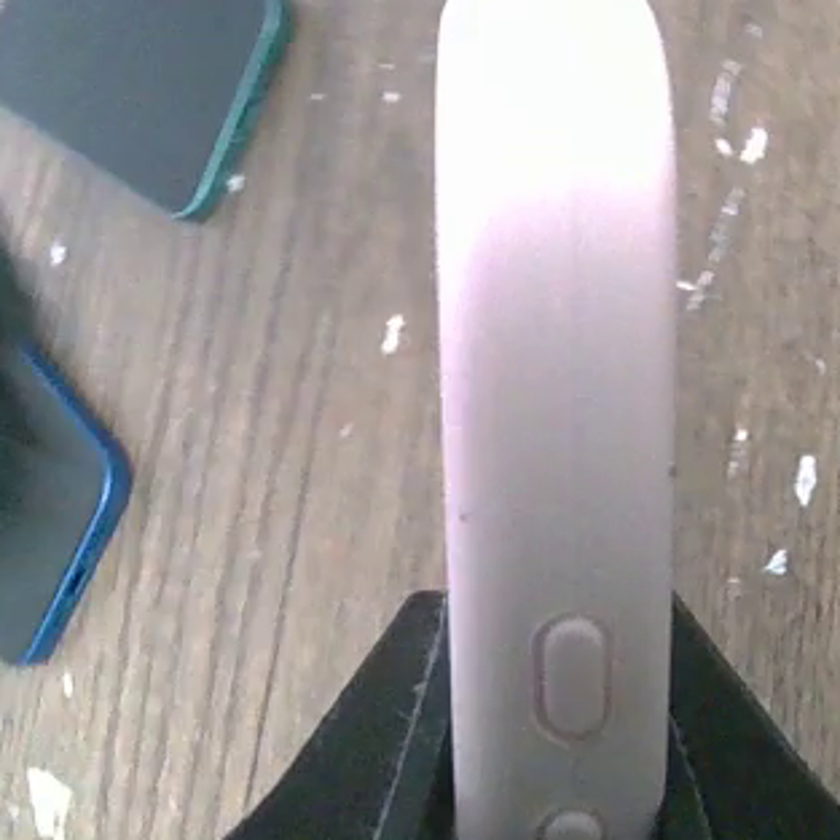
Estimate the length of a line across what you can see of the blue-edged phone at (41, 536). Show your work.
Actual size ≈ 7.8 cm
Edge pixels: (8, 660), (80, 393)
Size in pixels = √((80 − 8)² + (660 − 393)²) = 277 px
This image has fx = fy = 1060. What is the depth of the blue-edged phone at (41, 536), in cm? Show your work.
Depth = focal length × actual size ÷ size in pixels = 1060 × 7.8 ÷ 277 = 29.8 cm
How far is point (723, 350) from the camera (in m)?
0.20
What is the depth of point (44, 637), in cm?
29.3
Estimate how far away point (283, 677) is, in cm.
24.6
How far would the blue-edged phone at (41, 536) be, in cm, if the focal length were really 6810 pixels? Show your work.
Depth = focal length × actual size ÷ size in pixels = 6810 × 7.8 ÷ 277 = 191.8 cm
